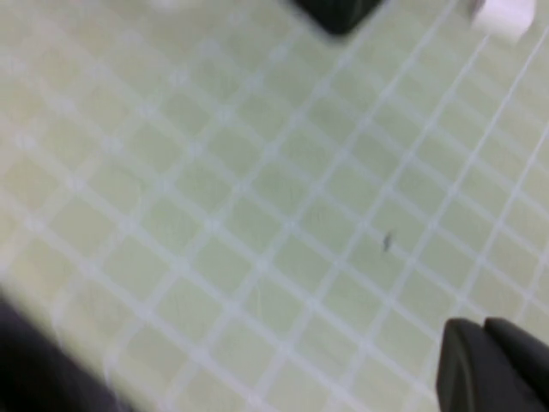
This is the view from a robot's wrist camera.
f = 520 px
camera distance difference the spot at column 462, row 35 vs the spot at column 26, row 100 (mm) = 125
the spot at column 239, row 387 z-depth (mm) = 371
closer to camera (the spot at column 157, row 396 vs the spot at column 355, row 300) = spot at column 157, row 396
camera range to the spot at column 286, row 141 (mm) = 444
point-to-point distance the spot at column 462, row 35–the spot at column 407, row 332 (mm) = 308
